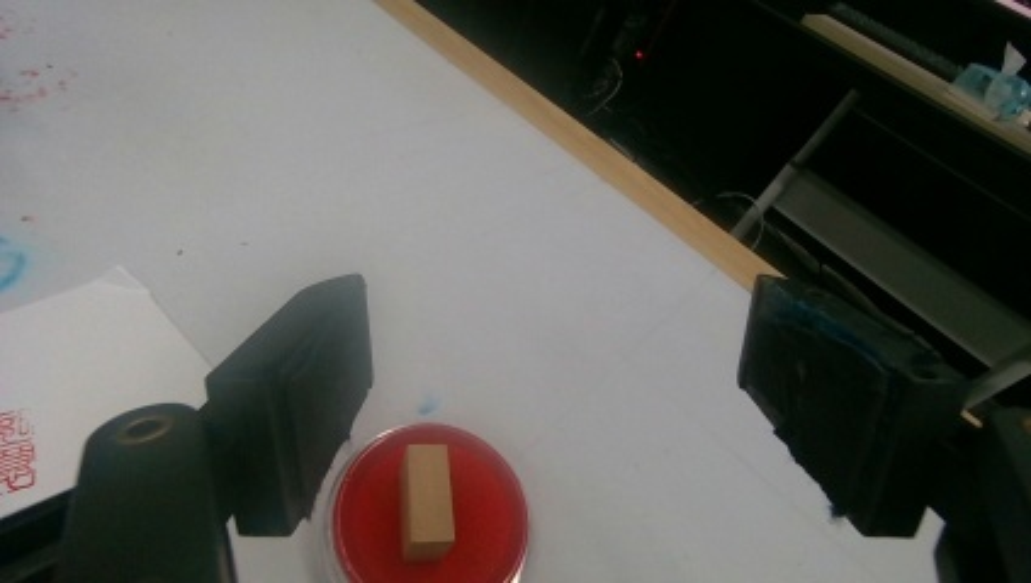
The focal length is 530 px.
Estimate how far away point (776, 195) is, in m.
1.558
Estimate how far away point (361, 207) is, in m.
0.327
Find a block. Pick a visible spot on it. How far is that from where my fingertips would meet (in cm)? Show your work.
Where the fingertips would meet: pixel (556, 322), depth ≈ 11.2 cm
Block: pixel (426, 499), depth ≈ 18.0 cm
Ahead = object depth - fingertip depth = 18.0 - 11.2 = 6.8 cm
Right of the fingertips ≈ -3.9 cm
Down from the fingertips ≈ 6.5 cm
Straight-line distance = sqrt(ahead^2 + right^2 + down^2) = sqrt(6.8^2 + (-3.9)^2 + 6.5^2) = 10.2 cm
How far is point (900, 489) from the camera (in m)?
0.068
